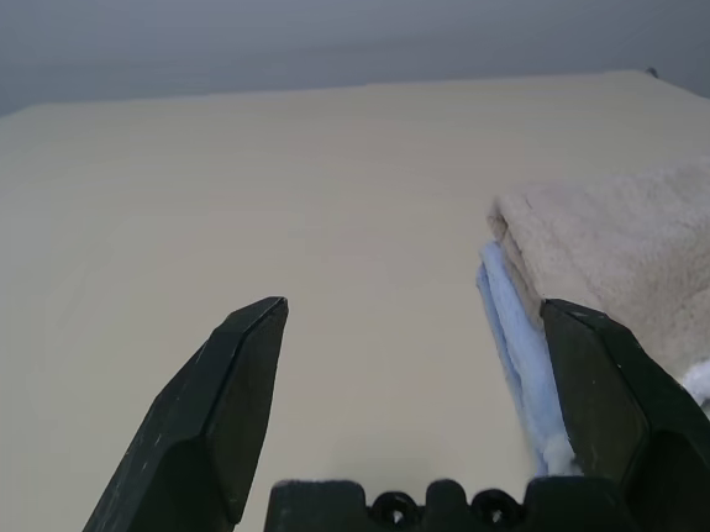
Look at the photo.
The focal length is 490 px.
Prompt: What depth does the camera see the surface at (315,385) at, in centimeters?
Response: About 26.3 centimeters.

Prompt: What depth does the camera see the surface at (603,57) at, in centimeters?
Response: About 84.9 centimeters.

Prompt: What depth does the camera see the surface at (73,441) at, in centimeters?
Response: About 23.6 centimeters.

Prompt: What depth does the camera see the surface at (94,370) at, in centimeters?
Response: About 28.3 centimeters.

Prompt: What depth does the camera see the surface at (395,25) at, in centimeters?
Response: About 83.2 centimeters.

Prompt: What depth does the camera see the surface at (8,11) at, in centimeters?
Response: About 84.9 centimeters.

